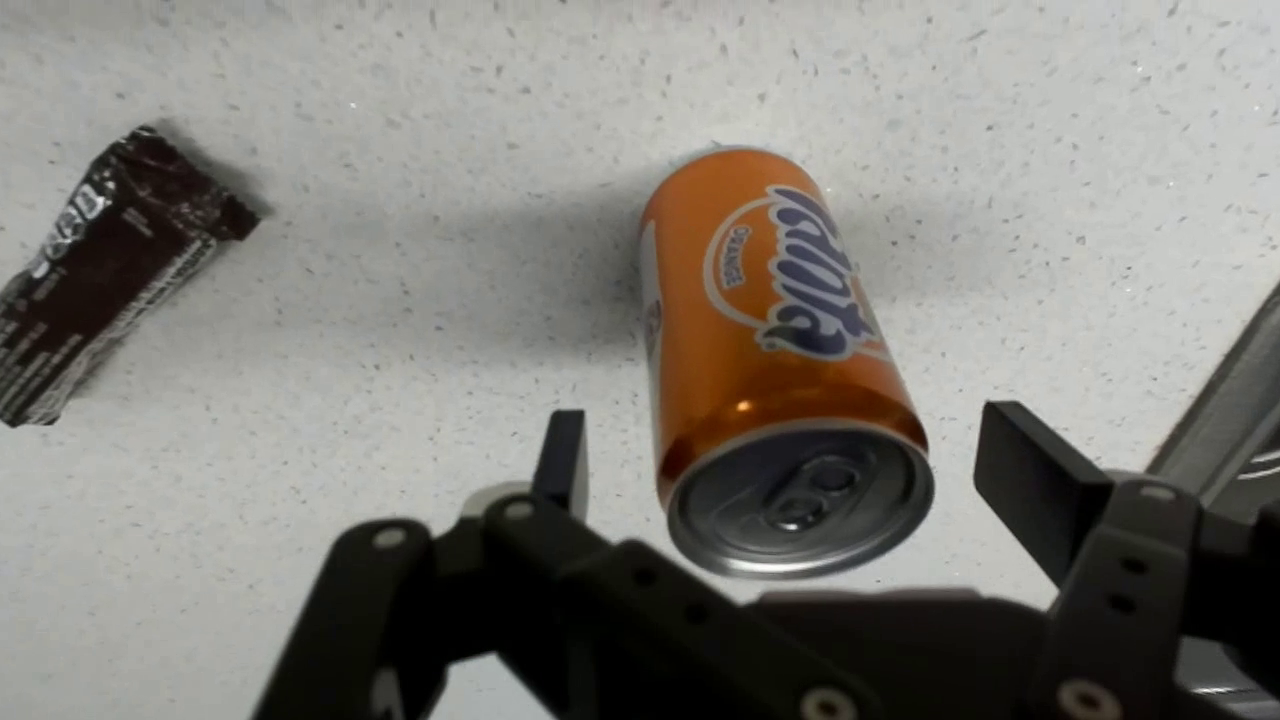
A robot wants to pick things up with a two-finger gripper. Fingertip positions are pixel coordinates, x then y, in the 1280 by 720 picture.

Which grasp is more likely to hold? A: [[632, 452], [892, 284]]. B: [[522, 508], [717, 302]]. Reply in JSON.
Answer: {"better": "A", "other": "slips"}

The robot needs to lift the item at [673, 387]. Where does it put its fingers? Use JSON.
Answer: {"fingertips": [[615, 438], [943, 360]]}

